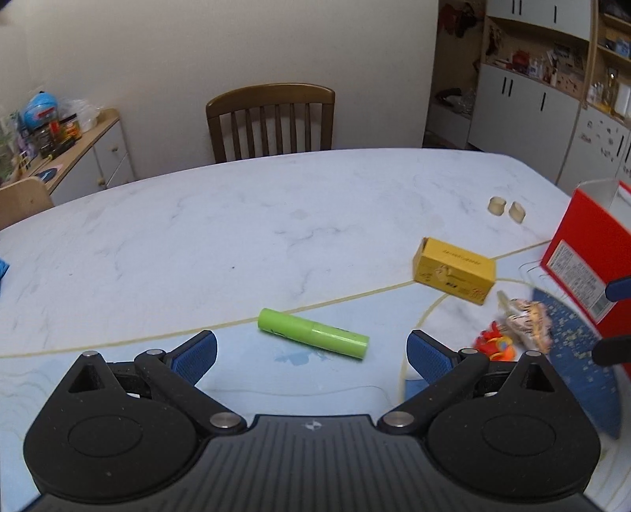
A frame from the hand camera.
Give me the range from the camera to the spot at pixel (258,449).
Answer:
2.0 inches from the camera.
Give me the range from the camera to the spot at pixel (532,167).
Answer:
66.2 inches from the camera.
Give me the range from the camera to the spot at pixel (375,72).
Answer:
39.1 inches from the camera.
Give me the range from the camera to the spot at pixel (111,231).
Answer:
12.4 inches from the camera.
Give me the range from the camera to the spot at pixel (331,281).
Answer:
10.2 inches from the camera.
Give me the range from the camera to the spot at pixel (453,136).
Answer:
96.5 inches from the camera.
